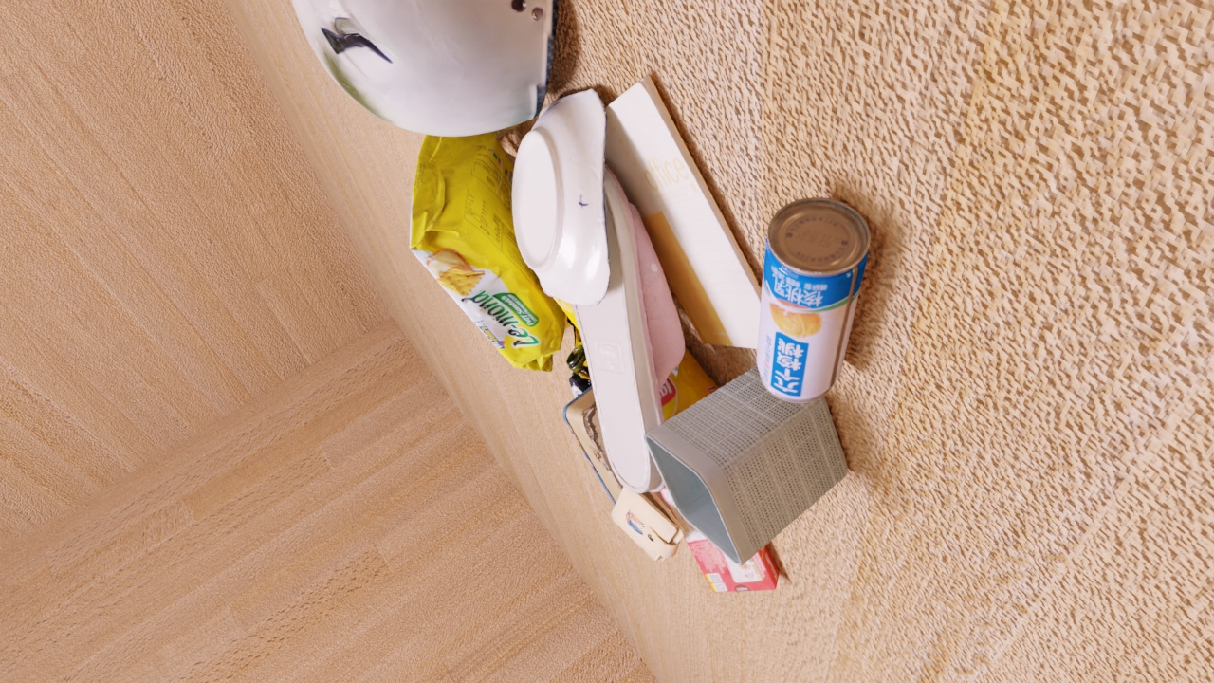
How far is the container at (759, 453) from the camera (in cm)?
63.4
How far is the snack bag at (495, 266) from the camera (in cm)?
84.5
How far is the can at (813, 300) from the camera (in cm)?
50.3
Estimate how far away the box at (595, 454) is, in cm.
101.3
